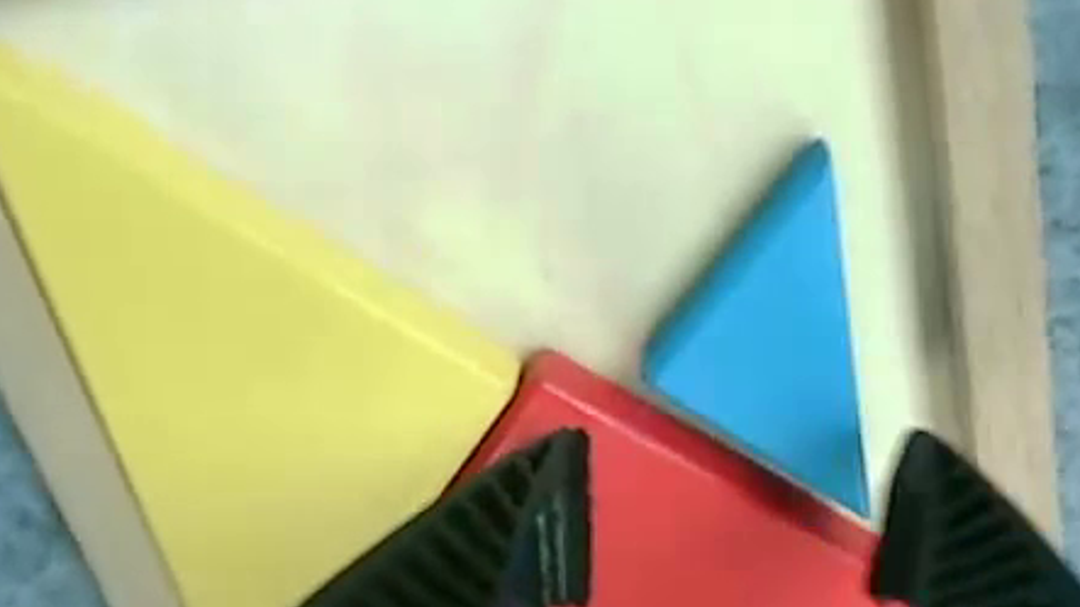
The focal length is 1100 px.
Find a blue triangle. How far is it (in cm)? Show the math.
Location: (774, 335)
Edge pixels: (646, 348), (850, 326)
Size in pixels = √((850 - 646)² + (348 - 326)²) = 205 px
True size ≈ 2.4 cm
Distance = focal length · true size / size in pixels = 1100 · 2.4 / 205 = 12.9 cm
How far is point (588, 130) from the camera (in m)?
0.123
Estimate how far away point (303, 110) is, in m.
0.122
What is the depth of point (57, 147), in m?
0.116
